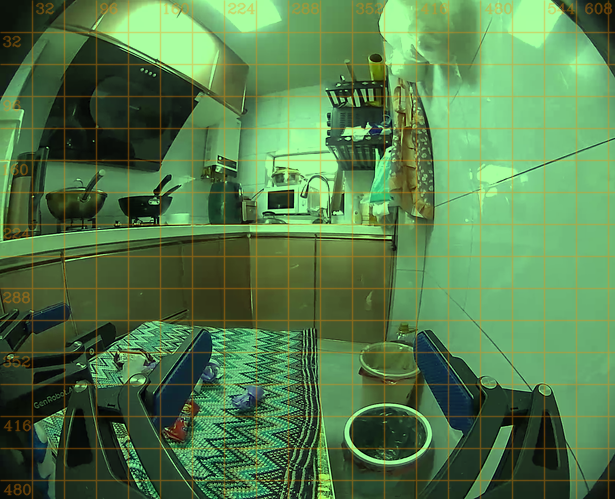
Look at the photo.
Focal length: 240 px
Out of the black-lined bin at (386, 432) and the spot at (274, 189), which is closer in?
The black-lined bin at (386, 432).
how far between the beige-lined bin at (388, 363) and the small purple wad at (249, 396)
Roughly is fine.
81 centimeters.
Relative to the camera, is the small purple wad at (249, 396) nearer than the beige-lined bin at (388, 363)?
Yes.
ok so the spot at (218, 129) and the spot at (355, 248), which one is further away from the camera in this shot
The spot at (218, 129).
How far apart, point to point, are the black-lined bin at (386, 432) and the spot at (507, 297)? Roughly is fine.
57 centimeters.
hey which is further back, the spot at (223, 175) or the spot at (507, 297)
The spot at (223, 175).
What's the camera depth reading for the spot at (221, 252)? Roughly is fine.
124 centimeters.
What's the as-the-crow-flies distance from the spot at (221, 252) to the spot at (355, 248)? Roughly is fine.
75 centimeters.
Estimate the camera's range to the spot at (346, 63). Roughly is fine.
99 centimeters.
